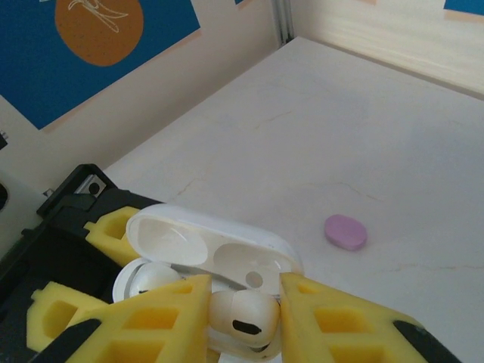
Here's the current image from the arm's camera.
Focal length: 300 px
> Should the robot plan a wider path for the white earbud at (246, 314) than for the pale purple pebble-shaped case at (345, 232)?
No
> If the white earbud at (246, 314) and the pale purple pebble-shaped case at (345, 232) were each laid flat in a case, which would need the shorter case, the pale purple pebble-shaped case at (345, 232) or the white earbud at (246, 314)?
The white earbud
